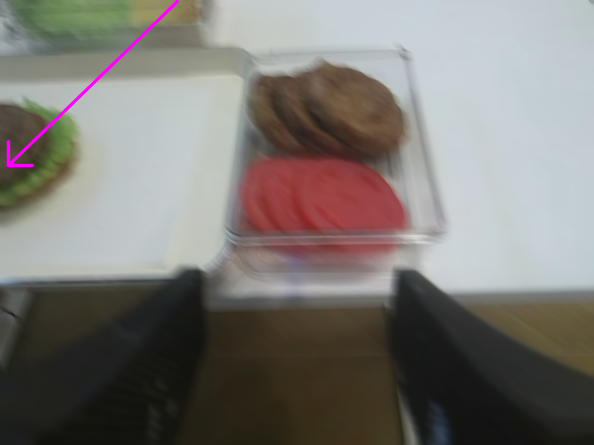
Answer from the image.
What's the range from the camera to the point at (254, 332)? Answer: Approx. 1.177 meters.
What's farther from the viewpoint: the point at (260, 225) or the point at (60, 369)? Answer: The point at (260, 225).
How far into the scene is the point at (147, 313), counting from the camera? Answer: Approx. 0.091 meters.
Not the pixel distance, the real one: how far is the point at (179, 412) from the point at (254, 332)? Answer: Approx. 1.108 meters.
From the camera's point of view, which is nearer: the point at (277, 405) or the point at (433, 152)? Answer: The point at (433, 152).
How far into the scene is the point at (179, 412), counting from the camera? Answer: Approx. 0.107 meters.
